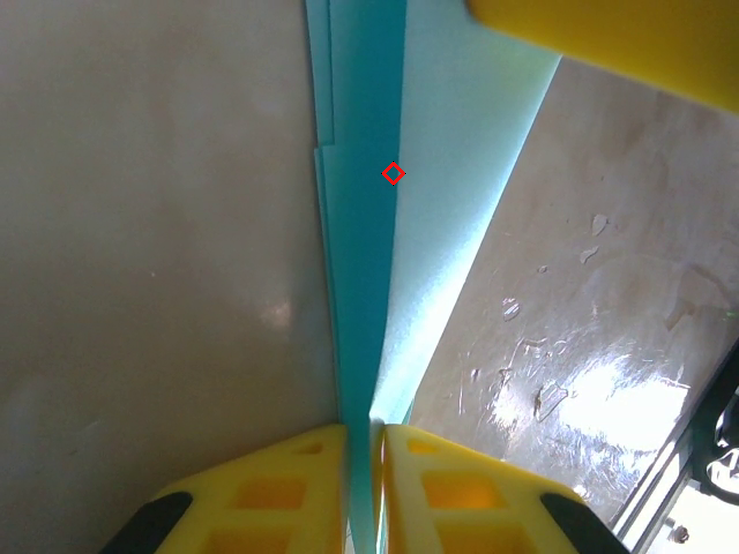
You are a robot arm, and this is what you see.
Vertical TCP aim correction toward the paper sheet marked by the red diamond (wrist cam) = up
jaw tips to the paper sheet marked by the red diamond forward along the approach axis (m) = 0.013
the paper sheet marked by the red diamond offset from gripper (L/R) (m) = 0.005 right
